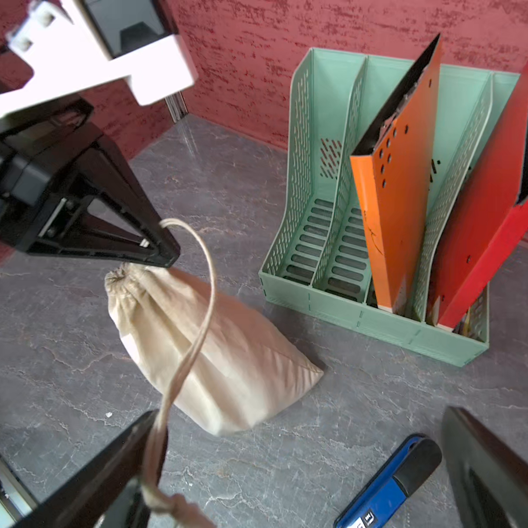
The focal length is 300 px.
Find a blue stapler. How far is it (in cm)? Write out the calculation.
Location: (386, 489)
Edges: (374, 474), (404, 501)
Apparent span = sqrt((404 - 374)**2 + (501 - 474)**2) = 40 px
True span ~ 4.6 cm
Depth = focal length * true span / apparent span = 300 * 4.6 / 40 = 34.5 cm
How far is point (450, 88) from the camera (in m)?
0.402
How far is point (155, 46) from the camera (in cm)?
13.4
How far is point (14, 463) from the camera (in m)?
0.408
